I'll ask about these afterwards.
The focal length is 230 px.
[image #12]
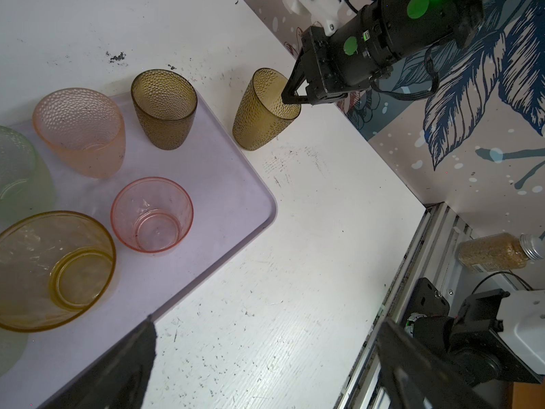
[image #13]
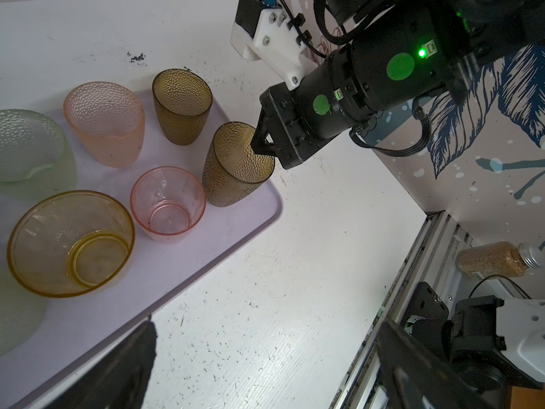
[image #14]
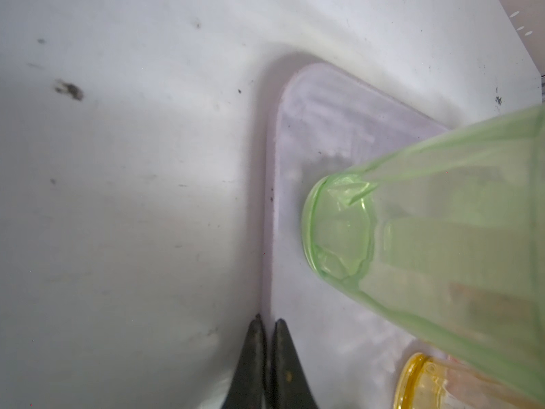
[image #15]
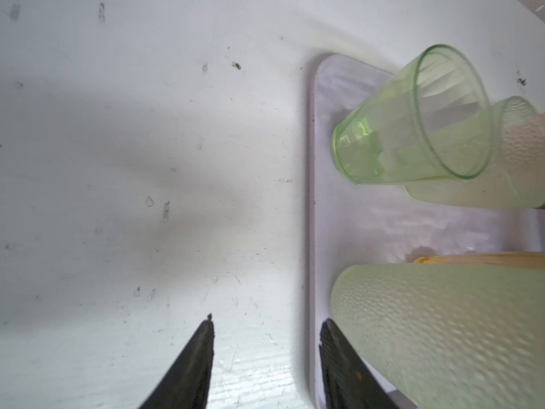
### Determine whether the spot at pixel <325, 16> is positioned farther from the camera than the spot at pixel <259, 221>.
yep

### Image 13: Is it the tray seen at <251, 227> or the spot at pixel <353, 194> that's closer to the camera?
tray seen at <251, 227>

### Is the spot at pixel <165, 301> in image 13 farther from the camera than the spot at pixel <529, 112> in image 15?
yep

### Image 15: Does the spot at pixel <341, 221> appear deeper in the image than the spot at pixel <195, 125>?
yep

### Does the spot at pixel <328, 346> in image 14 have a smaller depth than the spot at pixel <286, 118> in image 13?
yep

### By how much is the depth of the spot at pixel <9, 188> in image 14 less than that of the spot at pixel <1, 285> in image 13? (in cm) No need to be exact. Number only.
10

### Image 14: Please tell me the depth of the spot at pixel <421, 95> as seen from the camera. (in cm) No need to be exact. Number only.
19

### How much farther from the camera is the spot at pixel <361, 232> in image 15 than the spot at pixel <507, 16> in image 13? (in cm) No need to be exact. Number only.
9

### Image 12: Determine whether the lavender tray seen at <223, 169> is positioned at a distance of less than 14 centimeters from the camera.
nope

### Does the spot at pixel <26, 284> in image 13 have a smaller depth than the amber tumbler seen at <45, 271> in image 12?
yep

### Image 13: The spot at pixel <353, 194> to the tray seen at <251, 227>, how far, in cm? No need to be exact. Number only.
23

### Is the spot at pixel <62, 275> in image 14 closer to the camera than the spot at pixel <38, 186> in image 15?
yep

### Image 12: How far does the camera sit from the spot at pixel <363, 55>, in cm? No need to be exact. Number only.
23

